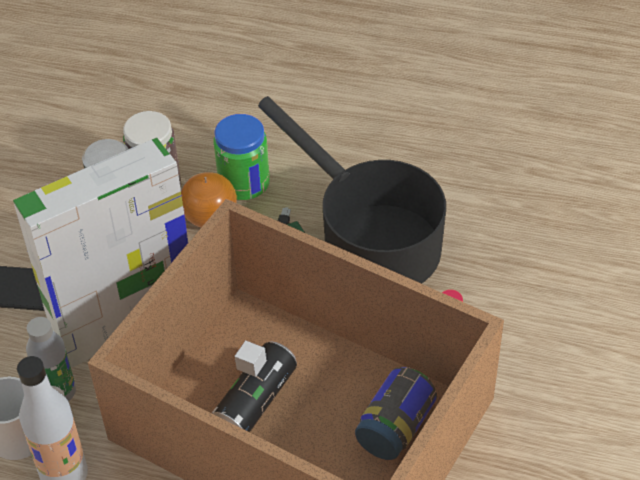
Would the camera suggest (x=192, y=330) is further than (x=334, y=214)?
No

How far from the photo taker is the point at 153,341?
172.2cm

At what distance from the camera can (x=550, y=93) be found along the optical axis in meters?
2.139

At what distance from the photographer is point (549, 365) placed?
1805 millimetres

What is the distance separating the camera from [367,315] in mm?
1770

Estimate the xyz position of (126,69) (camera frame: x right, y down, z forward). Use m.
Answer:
(-0.311, -0.274, 2.197)

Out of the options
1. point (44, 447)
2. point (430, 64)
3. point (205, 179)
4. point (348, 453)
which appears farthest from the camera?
point (430, 64)

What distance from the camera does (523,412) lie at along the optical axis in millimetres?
1759

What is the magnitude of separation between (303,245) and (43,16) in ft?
2.630

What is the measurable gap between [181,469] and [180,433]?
9.1 cm

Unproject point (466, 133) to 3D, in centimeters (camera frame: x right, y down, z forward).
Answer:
(22.4, -16.3, 208.6)

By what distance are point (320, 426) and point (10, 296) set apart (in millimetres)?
480

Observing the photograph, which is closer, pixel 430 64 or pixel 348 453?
pixel 348 453

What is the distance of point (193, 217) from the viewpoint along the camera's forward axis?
76.11 inches

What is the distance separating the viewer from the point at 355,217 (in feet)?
6.482

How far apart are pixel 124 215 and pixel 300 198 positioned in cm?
39.5

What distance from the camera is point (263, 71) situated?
2.186 meters
